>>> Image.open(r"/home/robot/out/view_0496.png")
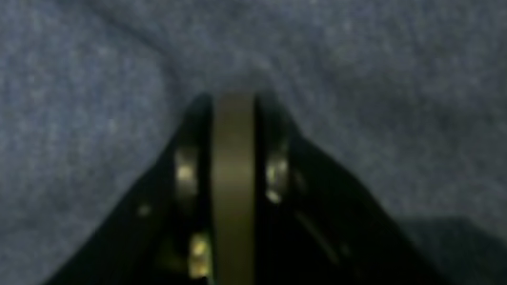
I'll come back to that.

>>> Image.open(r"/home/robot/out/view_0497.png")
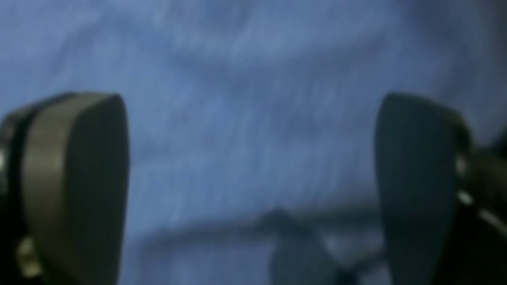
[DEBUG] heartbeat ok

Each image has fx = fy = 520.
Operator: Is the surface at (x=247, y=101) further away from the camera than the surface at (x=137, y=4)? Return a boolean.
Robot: false
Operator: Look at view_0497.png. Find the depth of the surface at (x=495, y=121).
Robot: 16.9 centimetres
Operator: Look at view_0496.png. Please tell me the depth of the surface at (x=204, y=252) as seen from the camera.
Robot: 8.7 centimetres
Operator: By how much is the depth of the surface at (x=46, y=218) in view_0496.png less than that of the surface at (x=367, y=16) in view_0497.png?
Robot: 8.3 centimetres
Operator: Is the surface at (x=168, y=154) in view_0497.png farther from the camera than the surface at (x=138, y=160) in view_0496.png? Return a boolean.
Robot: true
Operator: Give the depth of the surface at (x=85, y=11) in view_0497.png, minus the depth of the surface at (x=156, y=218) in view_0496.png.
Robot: 23.0 centimetres
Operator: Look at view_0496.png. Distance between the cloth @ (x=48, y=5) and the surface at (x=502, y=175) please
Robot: 10.7 centimetres
